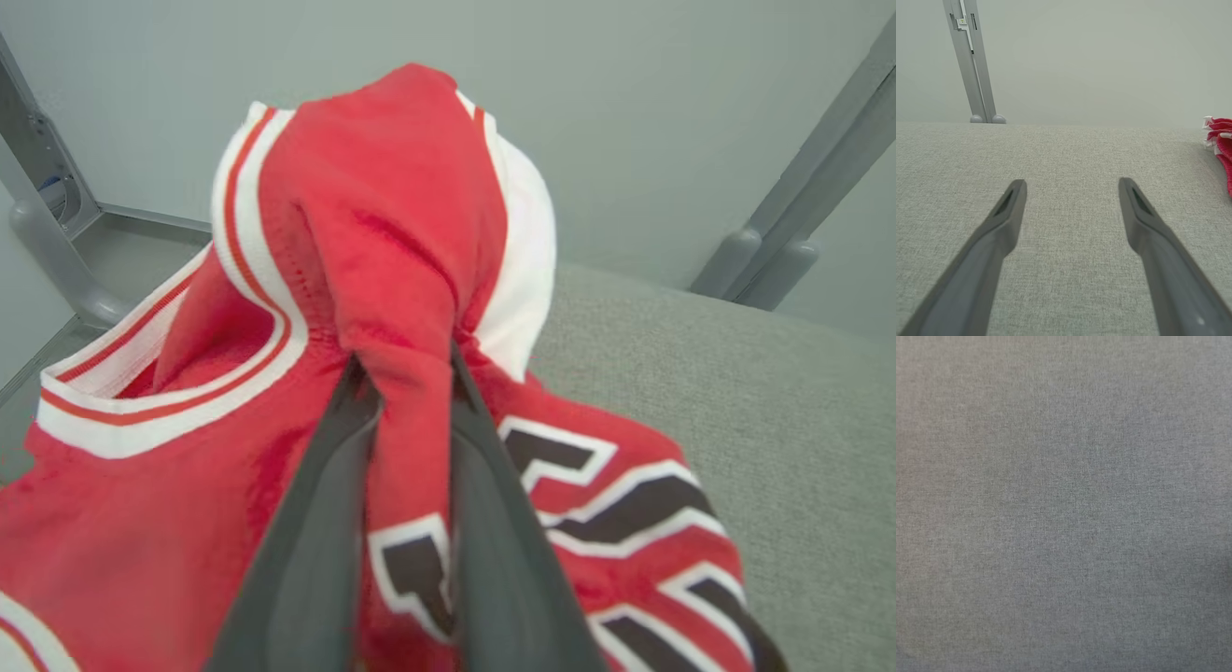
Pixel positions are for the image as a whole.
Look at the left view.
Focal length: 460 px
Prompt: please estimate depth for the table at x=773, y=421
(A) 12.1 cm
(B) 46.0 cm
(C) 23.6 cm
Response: C

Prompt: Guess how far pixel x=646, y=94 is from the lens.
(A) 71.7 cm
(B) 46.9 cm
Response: B

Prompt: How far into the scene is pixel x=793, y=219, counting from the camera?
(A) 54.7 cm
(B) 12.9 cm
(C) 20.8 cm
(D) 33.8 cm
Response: A

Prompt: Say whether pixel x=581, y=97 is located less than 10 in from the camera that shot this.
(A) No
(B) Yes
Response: A

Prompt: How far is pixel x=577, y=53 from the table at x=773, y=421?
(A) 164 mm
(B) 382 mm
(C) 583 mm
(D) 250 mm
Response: B

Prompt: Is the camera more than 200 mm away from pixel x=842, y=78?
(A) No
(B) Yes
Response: B

